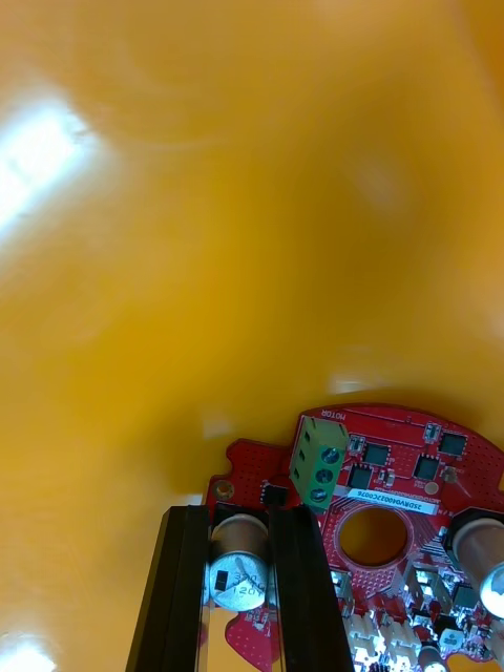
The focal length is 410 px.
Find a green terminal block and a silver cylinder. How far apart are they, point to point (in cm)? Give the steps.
Green terminal block: pixel (319, 454), depth: about 10.2 cm
Silver cylinder: pixel (480, 549), depth: about 11.2 cm
Offset across the image: about 5.5 cm
Depth offset = 11.2 - 10.2 = 1.0 cm
Distance = sqrt(offset across the image^2 + depth offset^2) = sqrt(5.5^2 + 1.0^2) = 5.6 cm
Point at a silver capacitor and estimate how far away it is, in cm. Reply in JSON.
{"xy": [238, 568], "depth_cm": 9.4}
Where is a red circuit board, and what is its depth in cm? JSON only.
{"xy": [477, 477], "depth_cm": 11.8}
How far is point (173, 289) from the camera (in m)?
0.104
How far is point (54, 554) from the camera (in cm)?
12.7
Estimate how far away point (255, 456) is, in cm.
11.9
